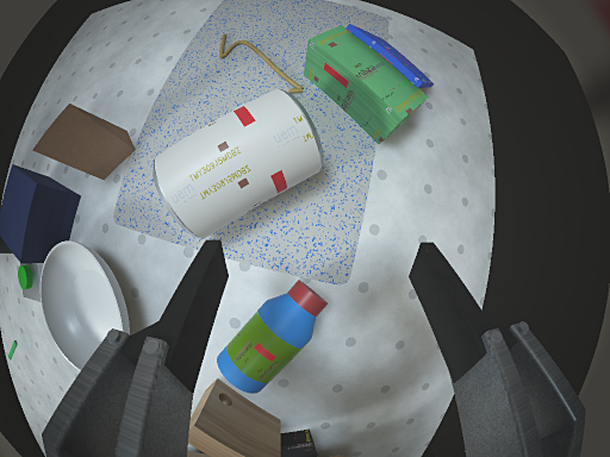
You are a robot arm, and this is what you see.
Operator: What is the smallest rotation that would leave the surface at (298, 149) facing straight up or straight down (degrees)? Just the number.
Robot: 41
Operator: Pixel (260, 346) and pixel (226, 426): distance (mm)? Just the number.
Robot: 82
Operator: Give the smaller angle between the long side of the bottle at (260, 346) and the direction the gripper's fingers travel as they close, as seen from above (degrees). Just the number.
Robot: 51
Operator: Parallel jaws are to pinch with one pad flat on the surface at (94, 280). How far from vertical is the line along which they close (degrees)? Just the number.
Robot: 0
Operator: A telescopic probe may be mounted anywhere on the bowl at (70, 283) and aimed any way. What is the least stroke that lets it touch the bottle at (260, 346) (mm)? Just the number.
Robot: 87
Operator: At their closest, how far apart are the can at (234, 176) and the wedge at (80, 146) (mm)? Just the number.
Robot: 70
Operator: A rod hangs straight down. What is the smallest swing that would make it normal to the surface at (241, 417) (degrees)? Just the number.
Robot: 90
